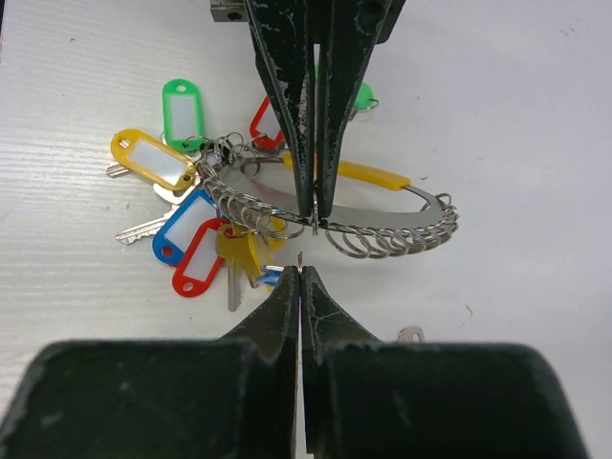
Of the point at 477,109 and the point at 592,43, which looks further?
the point at 592,43

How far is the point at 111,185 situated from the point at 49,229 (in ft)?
0.125

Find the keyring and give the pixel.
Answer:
(387,238)

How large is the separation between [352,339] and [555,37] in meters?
0.423

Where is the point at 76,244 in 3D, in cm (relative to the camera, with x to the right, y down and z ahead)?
(-12.3, 0.7, 19.7)

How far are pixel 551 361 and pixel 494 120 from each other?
0.674ft

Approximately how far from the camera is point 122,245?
205 millimetres

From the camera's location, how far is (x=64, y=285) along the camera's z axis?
193mm

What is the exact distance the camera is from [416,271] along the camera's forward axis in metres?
0.269

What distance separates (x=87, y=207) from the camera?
20.2 centimetres

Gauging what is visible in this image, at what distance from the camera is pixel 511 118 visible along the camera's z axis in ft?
1.063

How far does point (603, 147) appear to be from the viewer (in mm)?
363

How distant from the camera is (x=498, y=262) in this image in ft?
0.973

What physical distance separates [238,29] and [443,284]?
0.229 meters

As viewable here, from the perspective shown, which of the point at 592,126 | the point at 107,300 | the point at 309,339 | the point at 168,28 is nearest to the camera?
the point at 309,339

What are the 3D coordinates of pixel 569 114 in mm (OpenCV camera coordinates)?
(251, -111, 352)

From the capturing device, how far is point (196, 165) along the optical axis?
0.706 ft

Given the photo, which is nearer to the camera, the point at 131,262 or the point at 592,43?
the point at 131,262
